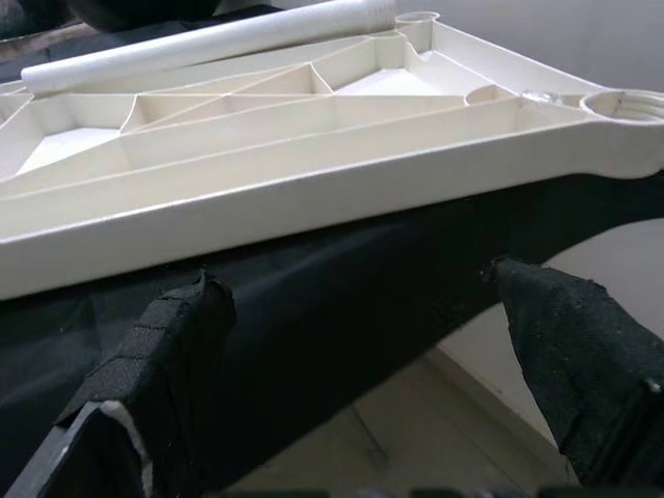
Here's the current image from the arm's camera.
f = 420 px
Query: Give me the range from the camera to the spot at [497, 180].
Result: 24.8 cm
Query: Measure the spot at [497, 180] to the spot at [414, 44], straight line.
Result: 30.8 cm
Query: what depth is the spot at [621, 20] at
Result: 40.7 cm
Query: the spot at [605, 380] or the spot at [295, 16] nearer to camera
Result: the spot at [605, 380]
